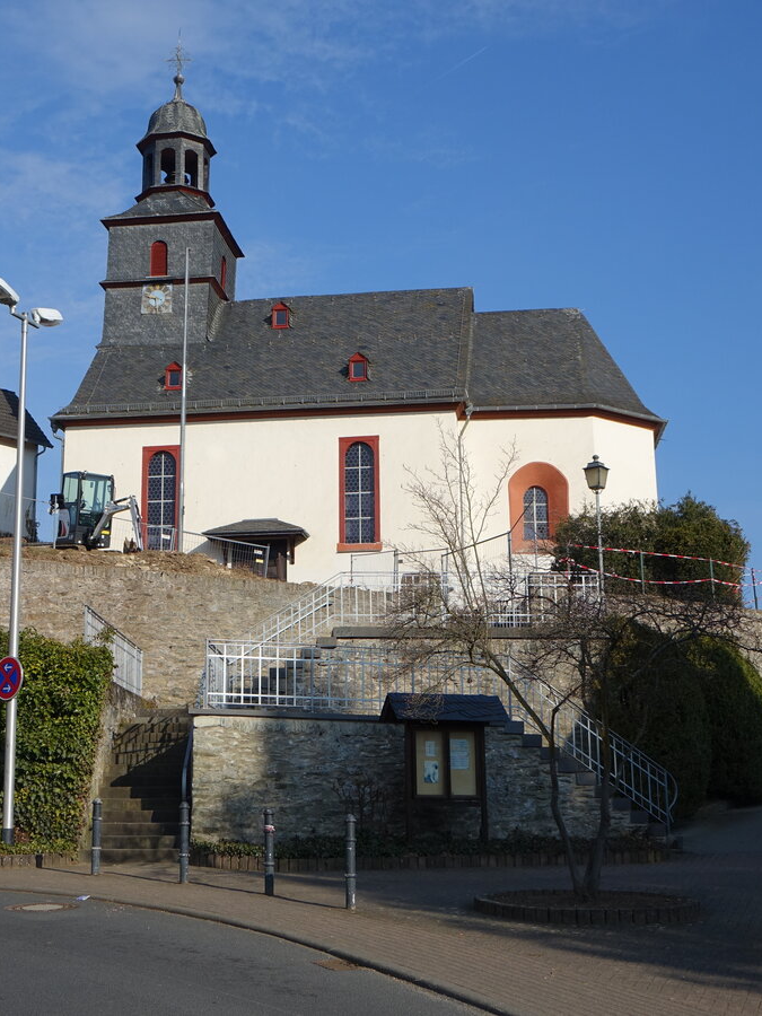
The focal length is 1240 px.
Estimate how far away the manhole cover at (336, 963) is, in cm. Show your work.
Edge pixels: (314, 961), (358, 966)
Actual span ≈ 32.7 cm
Apparent span = sqrt((358 - 314)^2 + (966 - 961)^2) = 44 px
Distance from the camera = focal length * actual span / apparent span = 1240 * 32.7 / 44 = 921.5 cm
